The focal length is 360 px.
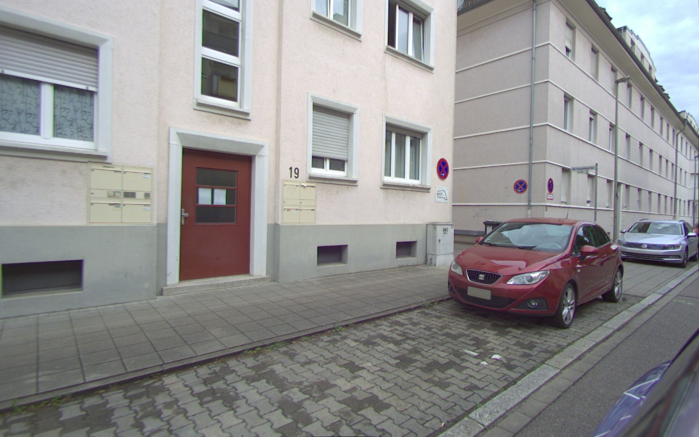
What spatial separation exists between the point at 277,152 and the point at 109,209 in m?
2.88

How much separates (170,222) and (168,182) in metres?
0.59

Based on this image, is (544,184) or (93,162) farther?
(544,184)

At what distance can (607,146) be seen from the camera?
62.1 ft

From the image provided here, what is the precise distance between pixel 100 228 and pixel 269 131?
10.3 ft

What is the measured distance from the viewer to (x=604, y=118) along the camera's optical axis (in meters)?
18.5

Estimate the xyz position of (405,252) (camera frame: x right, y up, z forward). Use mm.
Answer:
(1548, -956, 9310)

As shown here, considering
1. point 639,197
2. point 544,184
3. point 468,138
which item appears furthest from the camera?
point 639,197

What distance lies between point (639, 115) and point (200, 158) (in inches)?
1097

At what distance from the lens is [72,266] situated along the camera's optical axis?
16.0 feet

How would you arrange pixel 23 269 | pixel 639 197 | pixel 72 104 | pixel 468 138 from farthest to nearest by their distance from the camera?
pixel 639 197, pixel 468 138, pixel 72 104, pixel 23 269

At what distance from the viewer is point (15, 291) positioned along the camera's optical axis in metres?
4.49

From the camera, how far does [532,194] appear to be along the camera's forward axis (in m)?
14.3

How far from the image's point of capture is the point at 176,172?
564 cm

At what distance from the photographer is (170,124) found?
18.5 feet

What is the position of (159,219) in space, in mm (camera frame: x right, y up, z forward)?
(-2836, -76, 5532)

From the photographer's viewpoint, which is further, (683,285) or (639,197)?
(639,197)

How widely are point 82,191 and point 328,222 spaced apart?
415cm

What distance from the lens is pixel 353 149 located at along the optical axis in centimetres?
793

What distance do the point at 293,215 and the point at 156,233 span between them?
2.41m

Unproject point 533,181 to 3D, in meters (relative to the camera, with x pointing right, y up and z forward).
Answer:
(7.42, 1.23, 14.25)

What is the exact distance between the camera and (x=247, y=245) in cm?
668

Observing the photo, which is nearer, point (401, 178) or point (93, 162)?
point (93, 162)
